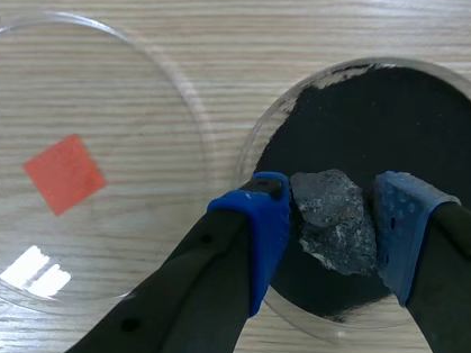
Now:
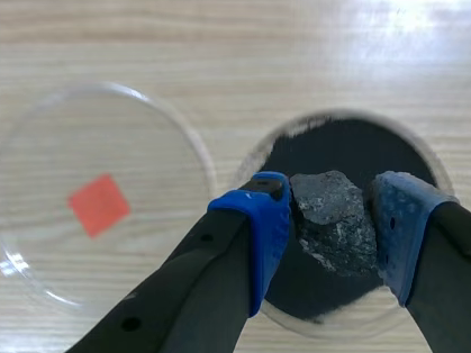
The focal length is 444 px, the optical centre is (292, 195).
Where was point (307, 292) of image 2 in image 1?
[326, 288]
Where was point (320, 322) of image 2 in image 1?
[343, 320]
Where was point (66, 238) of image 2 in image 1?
[26, 215]
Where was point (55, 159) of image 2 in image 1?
[5, 113]
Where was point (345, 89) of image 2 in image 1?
[389, 31]
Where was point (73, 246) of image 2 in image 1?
[35, 225]
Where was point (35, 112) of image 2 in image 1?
out of view
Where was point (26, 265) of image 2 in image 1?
out of view
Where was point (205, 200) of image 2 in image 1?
[201, 172]
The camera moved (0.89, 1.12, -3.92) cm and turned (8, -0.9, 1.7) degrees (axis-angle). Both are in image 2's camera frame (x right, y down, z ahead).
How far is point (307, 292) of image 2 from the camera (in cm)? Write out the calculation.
In image 1: (326, 288)
Lens distortion: small
With the camera's turn undone = (326, 288) rotated by (-8, 0.9, -1.7) degrees = (338, 354)
Parallax in y = 354 - 292 = 62 px
Pixels from centre = 354 - 195 = 159 px
Depth = (focal length * move down - pixels from centre * move ahead) / parallax = (444 * 1.12 - 159 * (-3.92)) / 62 = (497.28 - (-623.28)) / 62 = 1120.56 / 62 = 18.1 cm
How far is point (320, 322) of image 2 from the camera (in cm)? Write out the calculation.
In image 1: (343, 320)
Lens distortion: small
With the camera's turn undone = (343, 320) rotated by (-8, 0.9, -1.7) degrees = (358, 389)
Parallax in y = 389 - 322 = 67 px
Pixels from centre = 389 - 195 = 194 px
Depth = (focal length * move down - pixels from centre * move ahead) / parallax = (444 * 1.12 - 194 * (-3.92)) / 67 = (497.28 - (-760.48)) / 67 = 1257.76 / 67 = 18.8 cm
